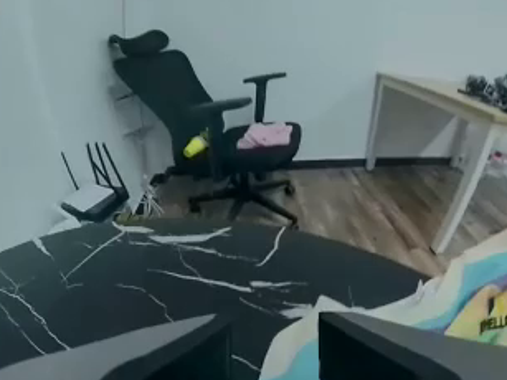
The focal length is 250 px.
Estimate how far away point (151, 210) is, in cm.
137.8
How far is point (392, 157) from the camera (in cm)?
193.8
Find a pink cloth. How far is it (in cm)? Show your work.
Location: (260, 134)
Endpoints: (241, 137), (289, 137)
Apparent span = 289 - 241 = 48 px
True span ≈ 22.3 cm
Depth = focal length · true span / apparent span = 250 · 22.3 / 48 = 116.1 cm
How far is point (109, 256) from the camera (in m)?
0.238
